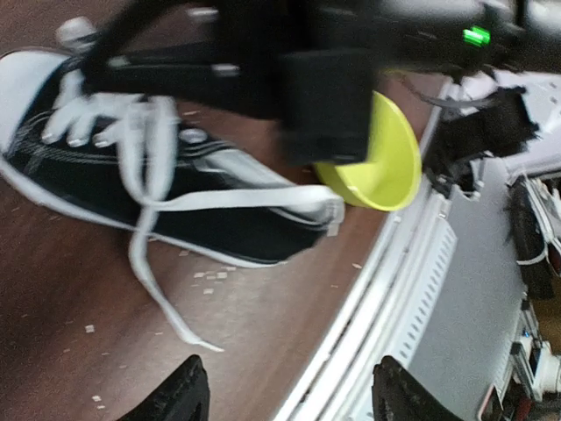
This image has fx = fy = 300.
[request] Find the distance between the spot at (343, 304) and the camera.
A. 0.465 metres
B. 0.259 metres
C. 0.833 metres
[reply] B.
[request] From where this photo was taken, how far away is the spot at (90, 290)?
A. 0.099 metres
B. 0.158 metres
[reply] B.
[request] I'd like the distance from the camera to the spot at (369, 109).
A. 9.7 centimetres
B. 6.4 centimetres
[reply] B.
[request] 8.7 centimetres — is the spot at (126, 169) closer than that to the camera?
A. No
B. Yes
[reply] A.
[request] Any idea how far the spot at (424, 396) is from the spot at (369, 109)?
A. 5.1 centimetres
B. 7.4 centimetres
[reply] B.
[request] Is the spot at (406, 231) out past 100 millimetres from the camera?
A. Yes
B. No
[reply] A.
